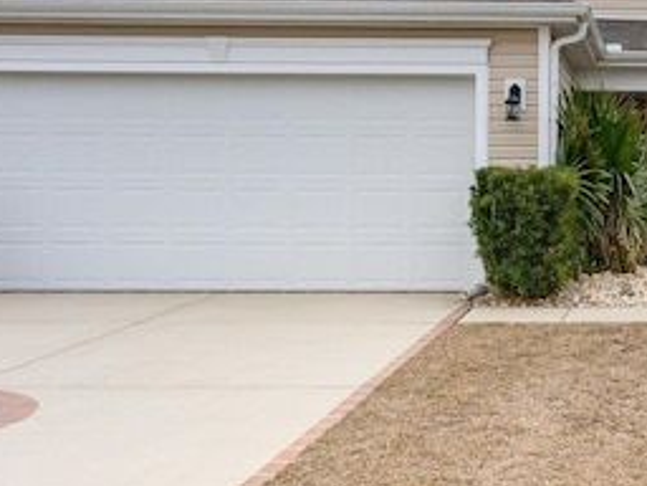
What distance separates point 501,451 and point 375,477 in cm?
74

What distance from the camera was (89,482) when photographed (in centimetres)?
512

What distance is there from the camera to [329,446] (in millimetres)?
5484

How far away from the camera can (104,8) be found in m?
10.9

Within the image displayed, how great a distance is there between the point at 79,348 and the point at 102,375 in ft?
3.67

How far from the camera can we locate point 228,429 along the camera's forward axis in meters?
5.96

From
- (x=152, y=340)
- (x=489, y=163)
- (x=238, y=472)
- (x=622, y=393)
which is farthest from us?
(x=489, y=163)

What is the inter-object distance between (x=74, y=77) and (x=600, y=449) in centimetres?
785

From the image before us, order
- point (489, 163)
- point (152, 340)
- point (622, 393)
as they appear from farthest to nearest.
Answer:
point (489, 163), point (152, 340), point (622, 393)

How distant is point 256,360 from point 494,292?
132 inches

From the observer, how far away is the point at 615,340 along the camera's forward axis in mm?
8225

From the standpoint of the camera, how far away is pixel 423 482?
4.85 meters

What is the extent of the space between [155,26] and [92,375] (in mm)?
4786

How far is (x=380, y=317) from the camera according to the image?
31.5ft

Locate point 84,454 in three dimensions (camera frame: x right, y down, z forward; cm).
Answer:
(-116, 103, 559)

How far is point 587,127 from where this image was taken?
11091 mm

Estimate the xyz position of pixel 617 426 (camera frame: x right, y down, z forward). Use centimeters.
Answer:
(160, 99, 570)

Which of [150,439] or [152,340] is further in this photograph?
[152,340]

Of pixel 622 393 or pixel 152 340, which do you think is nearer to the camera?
pixel 622 393

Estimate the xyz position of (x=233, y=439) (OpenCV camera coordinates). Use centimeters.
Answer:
(-45, 101, 575)

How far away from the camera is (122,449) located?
5652 millimetres

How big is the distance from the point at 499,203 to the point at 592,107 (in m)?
2.44
